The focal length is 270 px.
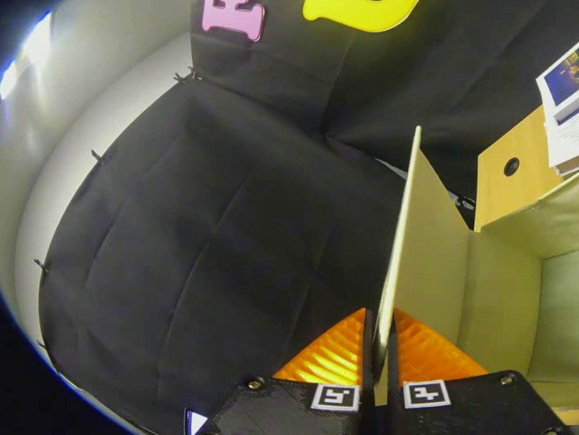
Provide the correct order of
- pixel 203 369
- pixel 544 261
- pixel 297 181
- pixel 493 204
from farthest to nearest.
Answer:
pixel 297 181, pixel 203 369, pixel 493 204, pixel 544 261

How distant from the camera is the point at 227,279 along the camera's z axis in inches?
30.97

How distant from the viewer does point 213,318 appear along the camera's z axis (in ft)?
2.41

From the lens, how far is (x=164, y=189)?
34.31 inches

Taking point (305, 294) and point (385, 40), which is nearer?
point (385, 40)

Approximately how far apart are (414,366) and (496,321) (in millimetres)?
259

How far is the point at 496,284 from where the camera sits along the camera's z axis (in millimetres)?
251

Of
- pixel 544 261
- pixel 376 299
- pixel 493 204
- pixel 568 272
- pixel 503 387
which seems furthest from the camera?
pixel 376 299

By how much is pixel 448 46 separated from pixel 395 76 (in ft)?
0.64

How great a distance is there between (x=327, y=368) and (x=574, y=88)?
547 millimetres

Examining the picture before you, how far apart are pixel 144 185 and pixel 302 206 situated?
576 millimetres

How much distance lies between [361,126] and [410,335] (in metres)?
0.94

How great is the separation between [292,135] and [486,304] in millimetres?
924

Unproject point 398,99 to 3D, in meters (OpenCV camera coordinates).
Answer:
(0.314, -0.423, 0.721)

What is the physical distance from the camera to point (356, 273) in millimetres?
830

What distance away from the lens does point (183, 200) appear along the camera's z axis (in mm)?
863

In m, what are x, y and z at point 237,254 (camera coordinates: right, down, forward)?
(-0.164, 0.128, 0.817)

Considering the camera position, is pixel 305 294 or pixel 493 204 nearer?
pixel 493 204

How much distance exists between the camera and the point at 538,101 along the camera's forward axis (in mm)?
435

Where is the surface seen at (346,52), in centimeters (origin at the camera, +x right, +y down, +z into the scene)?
(12.8, -55.5, 65.8)

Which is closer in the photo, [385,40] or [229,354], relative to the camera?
[385,40]

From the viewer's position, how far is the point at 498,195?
0.53m

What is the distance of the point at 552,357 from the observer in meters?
0.19
